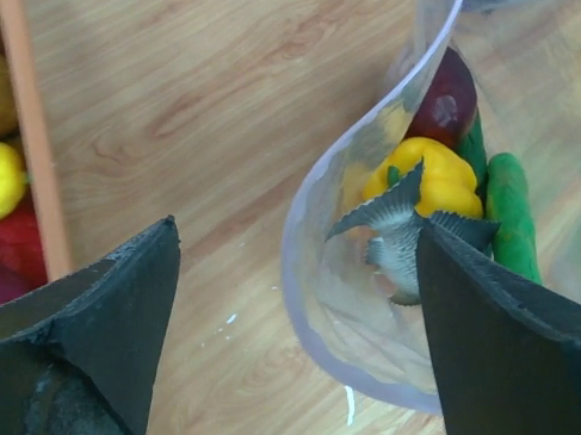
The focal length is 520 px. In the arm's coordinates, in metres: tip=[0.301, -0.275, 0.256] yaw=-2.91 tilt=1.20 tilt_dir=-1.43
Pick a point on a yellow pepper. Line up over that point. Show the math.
Yellow pepper: at (450, 178)
Going straight down, the gripper lands at: (225, 291)
Offset right in the image ≈ 0.134 m
Offset up in the image ≈ 0.069 m
Image right, in the arm's axes = (cos(yaw), sin(yaw)) = (cos(-2.91), sin(-2.91)) = (-0.973, -0.230)
Image up, in the arm's axes = (-sin(yaw), cos(yaw)) = (0.230, -0.973)
Move = offset right × image right + offset up × image up = 0.134 × (-0.973, -0.230) + 0.069 × (0.230, -0.973) = (-0.115, -0.098) m
New position = tip + move = (0.301, -0.275) + (-0.115, -0.098) = (0.186, -0.373) m
Length of the move = √((-0.115)² + (-0.098)²) = 0.151 m
Already lined up (within 0.02 m)? 0.151 ≥ 0.02, so no
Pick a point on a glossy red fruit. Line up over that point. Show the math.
Glossy red fruit: at (446, 113)
Going straight down, the gripper lands at: (225, 291)
Offset right in the image ≈ 0.141 m
Offset up in the image ≈ 0.119 m
Image right, in the arm's axes = (cos(yaw), sin(yaw)) = (cos(-2.91), sin(-2.91)) = (-0.973, -0.230)
Image up, in the arm's axes = (-sin(yaw), cos(yaw)) = (0.230, -0.973)
Move = offset right × image right + offset up × image up = 0.141 × (-0.973, -0.230) + 0.119 × (0.230, -0.973) = (-0.110, -0.148) m
New position = tip + move = (0.301, -0.275) + (-0.110, -0.148) = (0.191, -0.423) m
Length of the move = √((-0.110)² + (-0.148)²) = 0.184 m
Already lined up (within 0.02 m)? 0.184 ≥ 0.02, so no
